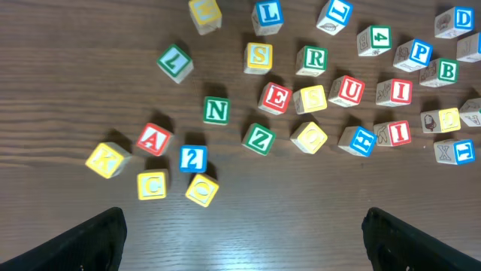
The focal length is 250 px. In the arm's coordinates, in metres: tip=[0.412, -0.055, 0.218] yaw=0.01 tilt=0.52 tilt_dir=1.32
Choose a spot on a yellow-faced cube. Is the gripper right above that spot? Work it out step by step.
Yellow-faced cube: at (203, 189)
Going straight down, the gripper lands at: (215, 169)
Offset right in the picture ≈ -0.015 m
Offset up in the picture ≈ -0.021 m
Picture right, in the arm's axes = (cos(yaw), sin(yaw)) = (cos(0.01), sin(0.01)) = (1.000, 0.010)
Picture up, in the arm's axes = (-sin(yaw), cos(yaw)) = (-0.010, 1.000)
Move = offset right * picture right + offset up * picture up = -0.015 * (1.000, 0.010) + (-0.021) * (-0.010, 1.000) = (-0.015, -0.021) m
Goal = tip + move = (0.412, -0.055) + (-0.015, -0.021) = (0.397, -0.076) m
Length of the move = sqrt((-0.015)^2 + (-0.021)^2) = 0.026 m
Lined up (within 0.02 m)? 0.026 >= 0.02, so no
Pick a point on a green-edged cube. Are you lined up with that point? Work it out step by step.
Green-edged cube: at (216, 105)
Going straight down, the gripper lands at: (215, 169)
Offset right in the picture ≈ -0.002 m
Offset up in the picture ≈ 0.077 m
Picture right, in the arm's axes = (cos(yaw), sin(yaw)) = (cos(0.01), sin(0.01)) = (1.000, 0.010)
Picture up, in the arm's axes = (-sin(yaw), cos(yaw)) = (-0.010, 1.000)
Move = offset right * picture right + offset up * picture up = -0.002 * (1.000, 0.010) + 0.077 * (-0.010, 1.000) = (-0.003, 0.077) m
Goal = tip + move = (0.412, -0.055) + (-0.003, 0.077) = (0.409, 0.022) m
Length of the move = sqrt((-0.003)^2 + 0.077^2) = 0.077 m
Lined up (within 0.02 m)? 0.077 >= 0.02, so no
